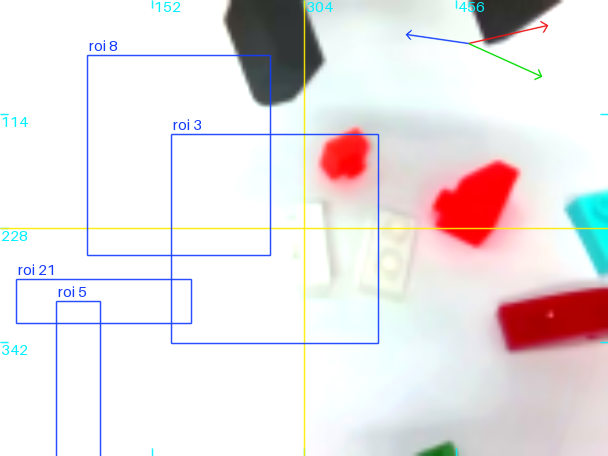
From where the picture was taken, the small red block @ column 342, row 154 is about 217 mm away.
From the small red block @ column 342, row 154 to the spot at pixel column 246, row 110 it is 48 mm.
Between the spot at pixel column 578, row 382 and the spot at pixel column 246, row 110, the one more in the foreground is the spot at pixel column 578, row 382.
